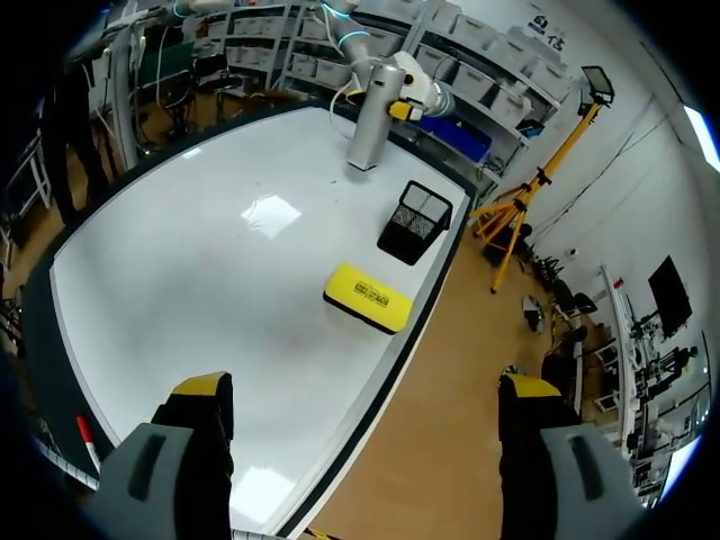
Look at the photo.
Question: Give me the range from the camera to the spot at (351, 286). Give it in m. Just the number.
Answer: 0.294

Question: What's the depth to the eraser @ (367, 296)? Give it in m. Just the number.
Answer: 0.294

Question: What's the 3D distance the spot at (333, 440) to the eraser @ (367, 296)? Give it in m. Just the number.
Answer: 0.179

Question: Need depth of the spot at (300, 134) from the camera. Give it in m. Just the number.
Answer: 0.506

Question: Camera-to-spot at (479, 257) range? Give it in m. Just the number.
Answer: 1.795

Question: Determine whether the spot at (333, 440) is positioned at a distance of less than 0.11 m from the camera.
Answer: No.

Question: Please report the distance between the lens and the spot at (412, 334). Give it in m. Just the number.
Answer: 0.325

